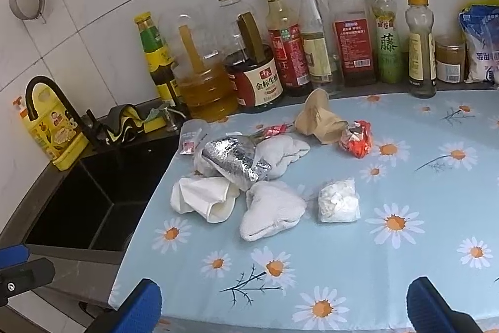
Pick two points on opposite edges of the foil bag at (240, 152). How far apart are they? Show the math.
Real span ≈ 6.6 cm
Edges: (223, 177), (251, 137)
Apparent span = √((251 − 223)² + (177 − 137)²) = 49 px
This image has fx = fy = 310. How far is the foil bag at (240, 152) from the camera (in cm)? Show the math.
Depth = focal length × real span / apparent span = 310 × 6.6 / 49 = 41.8 cm
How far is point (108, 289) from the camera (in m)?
0.381
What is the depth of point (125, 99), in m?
0.736
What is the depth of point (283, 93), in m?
0.609
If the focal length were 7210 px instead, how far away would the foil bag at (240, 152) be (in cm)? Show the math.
Depth = focal length × real span / apparent span = 7210 × 6.6 / 49 = 971.1 cm
